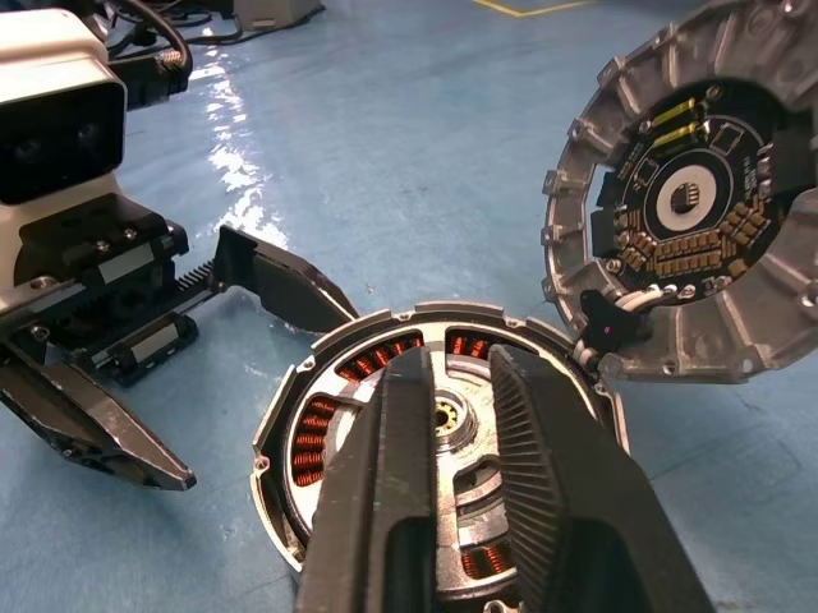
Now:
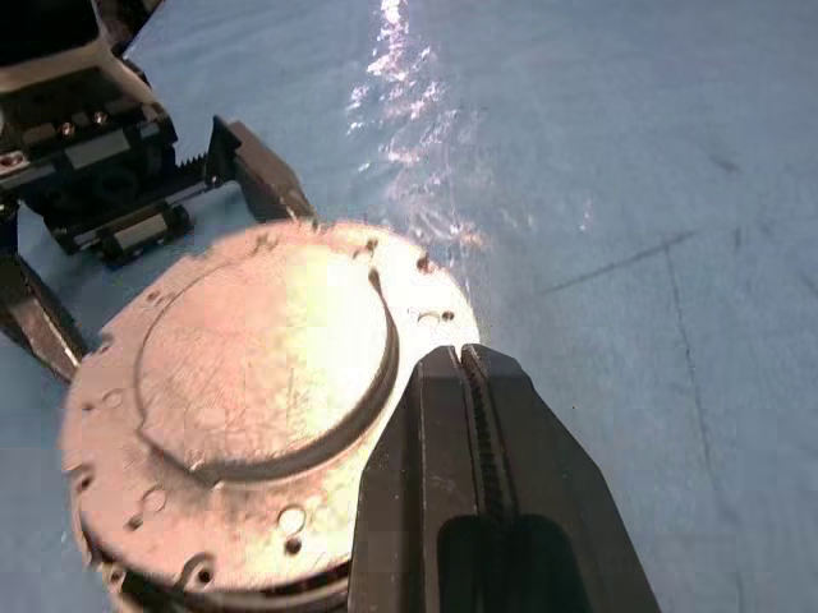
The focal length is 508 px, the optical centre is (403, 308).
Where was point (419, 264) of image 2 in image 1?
moved
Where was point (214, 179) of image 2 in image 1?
[220, 285]
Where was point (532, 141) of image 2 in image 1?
[474, 204]
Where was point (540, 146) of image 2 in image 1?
[482, 206]
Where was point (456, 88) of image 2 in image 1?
[393, 179]
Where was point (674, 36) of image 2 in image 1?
[537, 119]
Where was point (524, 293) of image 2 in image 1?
[530, 308]
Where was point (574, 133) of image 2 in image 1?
[503, 193]
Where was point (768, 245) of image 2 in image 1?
hidden
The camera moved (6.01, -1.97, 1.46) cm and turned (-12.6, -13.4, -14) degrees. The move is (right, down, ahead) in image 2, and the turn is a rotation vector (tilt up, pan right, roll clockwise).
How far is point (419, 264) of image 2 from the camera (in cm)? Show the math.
Match in image 1: it moved, so can't triangulate
Depth by eye ~ 13.7 cm
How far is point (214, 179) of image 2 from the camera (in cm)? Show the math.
Match in image 1: (220, 285)
Lens distortion: small
Corrected for the turn = (220, 285) rotated by (12.6, 13.4, 14) degrees = (365, 145)
Shift in x = 365 - 214 = 151 px
Pixels from centre = 365 - 403 = -38 px
Depth = (focal length * move right - pixels from centre * move ahead) / shift = (508 * 6.01 - (-38) * 1.46) / 151 = (3053.08 - (-55.48)) / 151 = 3108.56 / 151 = 20.6 cm
